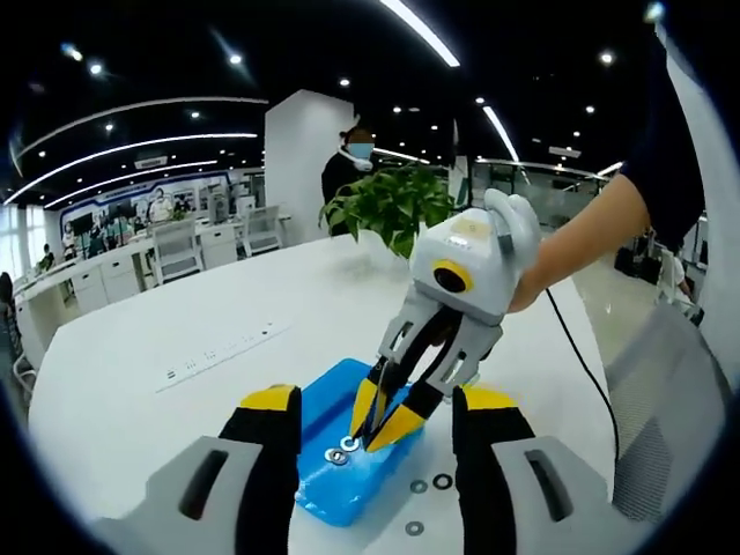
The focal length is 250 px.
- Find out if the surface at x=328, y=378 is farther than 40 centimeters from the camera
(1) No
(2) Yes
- 1
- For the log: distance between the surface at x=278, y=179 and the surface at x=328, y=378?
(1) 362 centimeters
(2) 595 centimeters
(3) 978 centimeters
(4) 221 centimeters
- 1
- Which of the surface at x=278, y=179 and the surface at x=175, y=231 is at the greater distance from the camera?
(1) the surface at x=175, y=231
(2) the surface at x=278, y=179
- 2
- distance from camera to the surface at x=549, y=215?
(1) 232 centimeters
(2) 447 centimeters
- 2
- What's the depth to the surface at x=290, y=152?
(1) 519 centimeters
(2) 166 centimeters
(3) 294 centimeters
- 3
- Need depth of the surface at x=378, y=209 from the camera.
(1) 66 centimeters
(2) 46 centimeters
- 1
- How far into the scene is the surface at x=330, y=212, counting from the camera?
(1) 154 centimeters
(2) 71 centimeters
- 2
